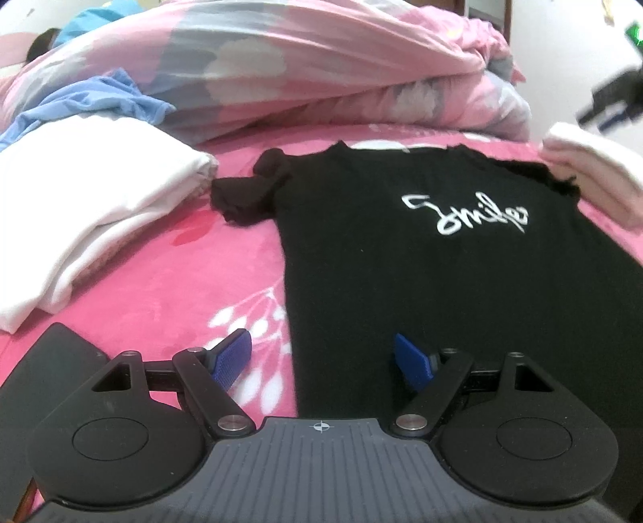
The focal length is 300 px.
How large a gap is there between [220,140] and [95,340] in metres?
0.416

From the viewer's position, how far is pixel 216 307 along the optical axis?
0.175 meters

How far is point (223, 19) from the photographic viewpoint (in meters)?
0.307

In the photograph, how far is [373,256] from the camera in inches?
8.72

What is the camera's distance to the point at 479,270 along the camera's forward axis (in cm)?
21.3

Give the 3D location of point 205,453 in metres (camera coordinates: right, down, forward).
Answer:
(-0.025, 0.041, 0.050)

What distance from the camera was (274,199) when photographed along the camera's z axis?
10.71 inches

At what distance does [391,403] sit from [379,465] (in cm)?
8.7

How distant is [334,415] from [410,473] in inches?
3.30

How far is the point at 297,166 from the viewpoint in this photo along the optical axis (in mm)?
356

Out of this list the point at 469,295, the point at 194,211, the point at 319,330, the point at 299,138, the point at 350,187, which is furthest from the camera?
the point at 299,138

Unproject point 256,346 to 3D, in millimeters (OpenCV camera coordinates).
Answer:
(-35, 45, 154)

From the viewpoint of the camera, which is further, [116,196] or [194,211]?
[194,211]

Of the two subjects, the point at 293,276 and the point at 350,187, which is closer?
the point at 293,276

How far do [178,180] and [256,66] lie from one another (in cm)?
24.7

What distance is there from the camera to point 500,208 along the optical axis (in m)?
0.302

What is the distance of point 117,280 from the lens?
0.611 ft

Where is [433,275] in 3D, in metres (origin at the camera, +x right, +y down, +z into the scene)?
(0.080, 0.010, 0.206)

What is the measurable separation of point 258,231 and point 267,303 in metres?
0.084

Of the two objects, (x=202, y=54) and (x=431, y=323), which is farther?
(x=202, y=54)

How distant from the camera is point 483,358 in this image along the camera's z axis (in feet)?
0.485

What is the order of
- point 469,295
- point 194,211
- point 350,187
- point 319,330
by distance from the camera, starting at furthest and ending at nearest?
point 350,187, point 194,211, point 469,295, point 319,330

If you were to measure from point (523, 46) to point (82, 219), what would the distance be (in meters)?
2.271
